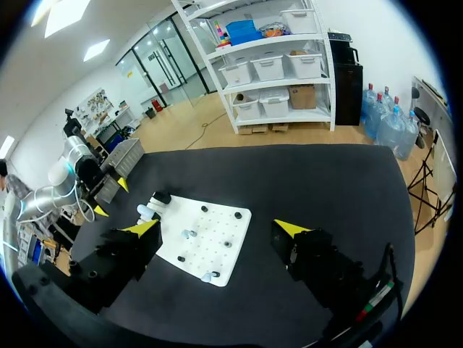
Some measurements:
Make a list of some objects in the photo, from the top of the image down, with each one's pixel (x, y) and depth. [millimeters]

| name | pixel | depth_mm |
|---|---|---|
| white storage bin | [307, 65] | 910 |
| white storage bin | [268, 66] | 1088 |
| white storage bin | [239, 72] | 1253 |
| white metal shelf | [290, 80] | 1099 |
| brown cardboard box | [302, 96] | 1312 |
| white storage bin | [274, 101] | 1350 |
| white storage bin | [251, 109] | 1536 |
| white metal shelf | [320, 113] | 1297 |
| gray plastic basket | [126, 154] | 587 |
| white pegboard | [200, 238] | 285 |

